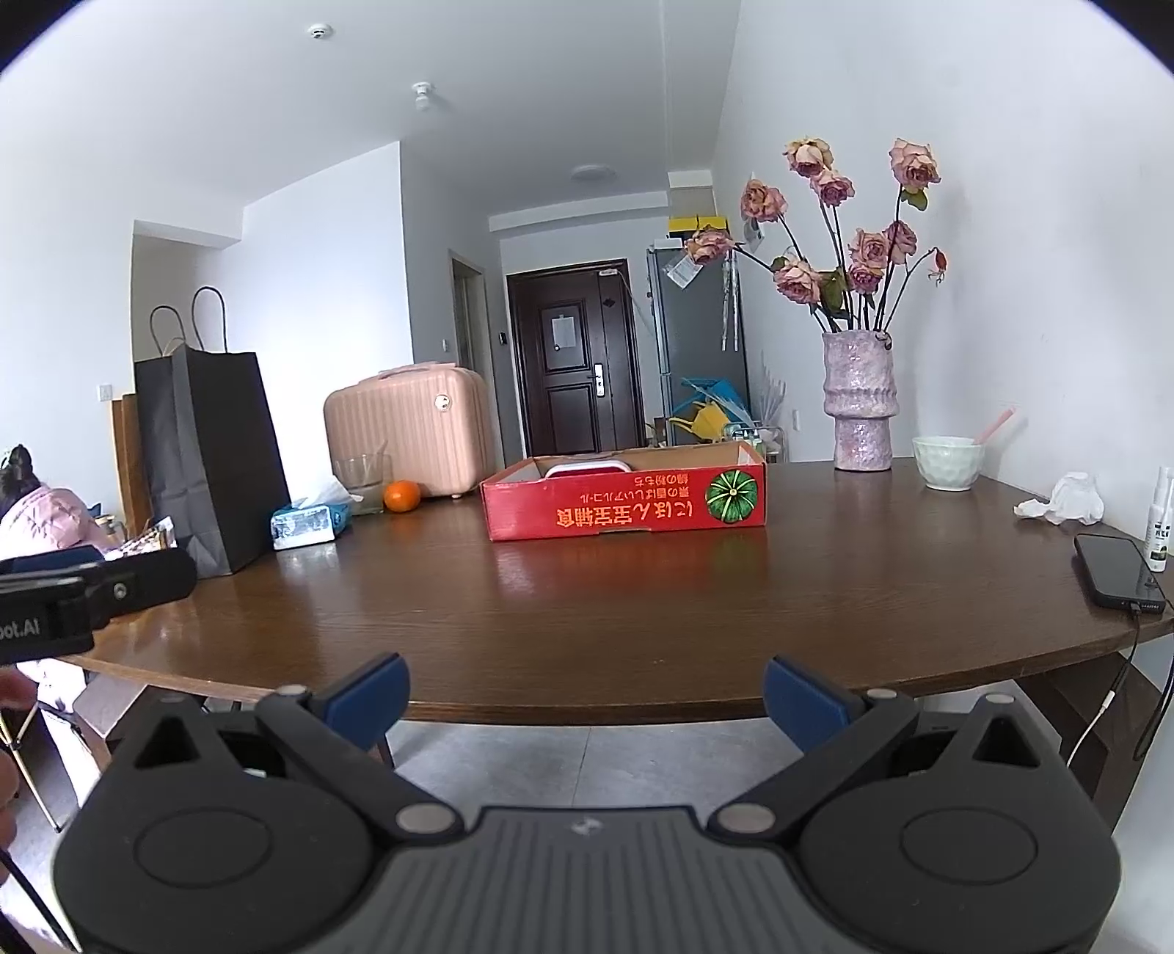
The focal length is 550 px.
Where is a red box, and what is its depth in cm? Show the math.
Pixel: (698, 485)
Edge pixels: (483, 498), (764, 482)
Apparent span = sqrt((764 - 483)^2 + (498 - 482)^2) = 281 px
Actual span: about 31.8 cm
Distance = focal length * actual span / apparent span = 550 * 31.8 / 281 = 62.2 cm
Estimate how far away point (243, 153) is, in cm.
214.6
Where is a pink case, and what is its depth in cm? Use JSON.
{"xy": [425, 415], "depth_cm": 91.9}
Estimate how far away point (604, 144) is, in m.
3.105
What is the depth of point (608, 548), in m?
0.571
